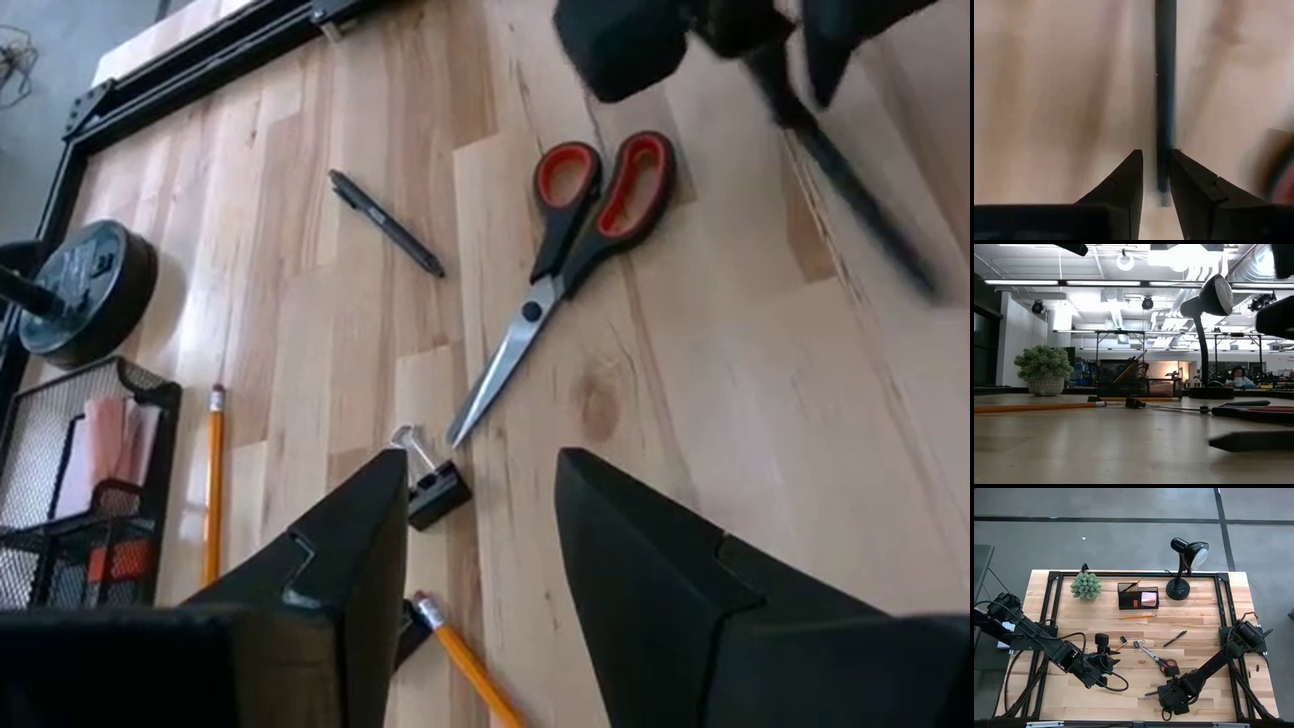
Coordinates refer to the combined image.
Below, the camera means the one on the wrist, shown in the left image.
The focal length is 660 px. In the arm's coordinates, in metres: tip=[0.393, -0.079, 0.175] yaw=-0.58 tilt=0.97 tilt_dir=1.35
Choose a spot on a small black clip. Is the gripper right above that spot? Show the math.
Small black clip: pixel (435, 491)
Spot straight below the gripper: (686, 639)
Offset right in the picture ≈ -0.101 m
Offset up in the picture ≈ 0.072 m
Picture right, in the arm's axes = (cos(yaw), sin(yaw)) = (cos(-0.58), sin(-0.58)) = (0.836, -0.548)
Picture up, in the arm's axes = (-sin(yaw), cos(yaw)) = (0.548, 0.836)
Move = offset right × picture right + offset up × picture up = -0.101 × (0.836, -0.548) + 0.072 × (0.548, 0.836) = (-0.045, 0.116) m
Goal = tip + move = (0.393, -0.079) + (-0.045, 0.116) = (0.348, 0.037) m
Length of the move = √((-0.045)² + 0.116²) = 0.124 m
Lined up (within 0.02 m)? 0.124 ≥ 0.02, so no
